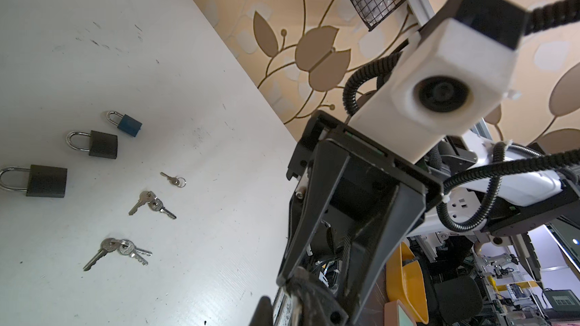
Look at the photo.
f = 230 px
**What's the left-right, up-down, front-back correction to get the jaws on the small blue padlock @ [128, 124], in centimeters?**
23.2 centimetres left; 0.5 centimetres up; 27.1 centimetres forward

**I need to know whether the small key @ [156, 205] is less than 10 centimetres from the hand's fingertips.**
no

